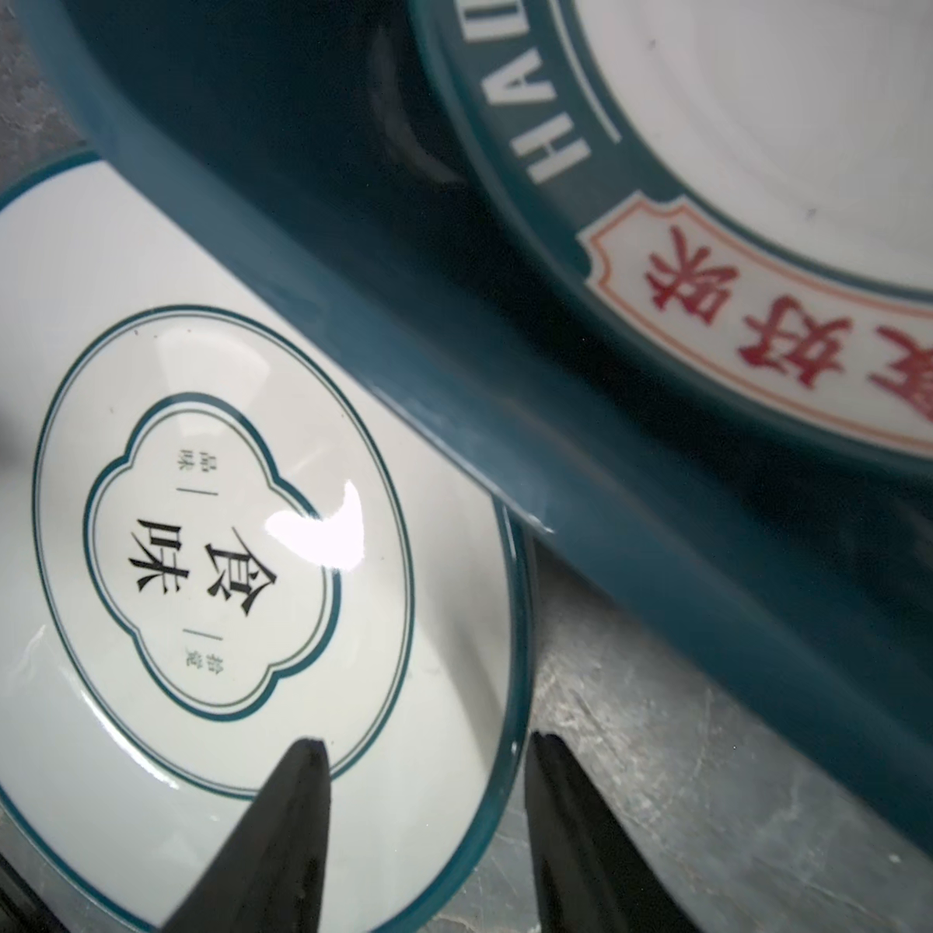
(1) From the fingertips, how far forward (along the gripper axis) is the plate at <225, 571>? (Unit: millimetres) Number only.
Solution: 56
(2) Is the plate at <225, 571> rightward of where the gripper currently is?
Solution: no
